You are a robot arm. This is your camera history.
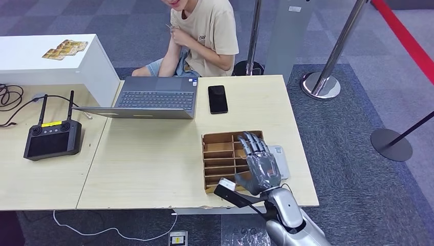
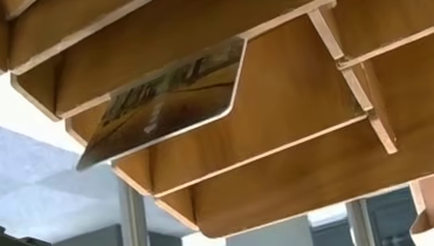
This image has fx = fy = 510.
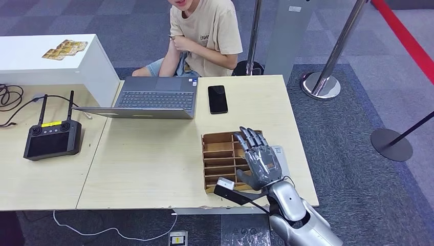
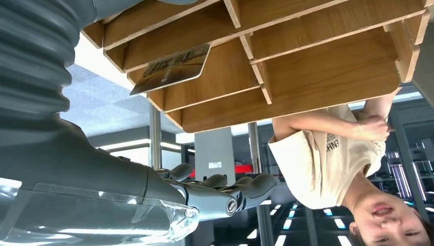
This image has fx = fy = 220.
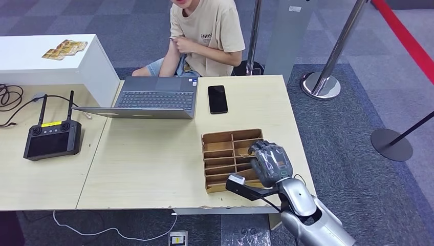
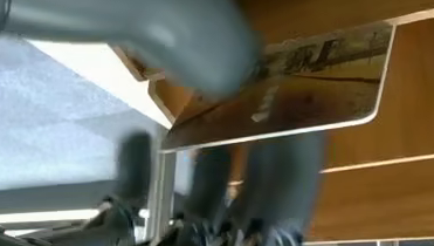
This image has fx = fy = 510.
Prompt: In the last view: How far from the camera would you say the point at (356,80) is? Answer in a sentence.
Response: The z-distance from the camera to the point at (356,80) is 10.6 cm.

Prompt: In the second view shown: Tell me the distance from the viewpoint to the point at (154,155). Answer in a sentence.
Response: The point at (154,155) lies at roughly 22.3 cm from the camera.

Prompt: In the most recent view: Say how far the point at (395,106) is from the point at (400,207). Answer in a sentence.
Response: A straight line from the point at (395,106) to the point at (400,207) would be 3.8 cm long.

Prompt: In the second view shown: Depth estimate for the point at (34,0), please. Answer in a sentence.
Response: Measured from the camera, the point at (34,0) is 17.9 cm away.

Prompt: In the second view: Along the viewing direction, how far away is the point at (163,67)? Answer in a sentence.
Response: From the lens, the point at (163,67) is about 17.0 cm away.

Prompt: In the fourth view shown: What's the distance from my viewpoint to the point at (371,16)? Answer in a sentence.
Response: Looking through the camera, the point at (371,16) is about 13.5 cm away.

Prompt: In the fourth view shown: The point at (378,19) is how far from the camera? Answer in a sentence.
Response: The picture puts the point at (378,19) at a depth of 13.2 cm.

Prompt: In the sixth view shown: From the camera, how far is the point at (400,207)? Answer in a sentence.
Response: The point at (400,207) appears at a camera distance of 17.0 cm.

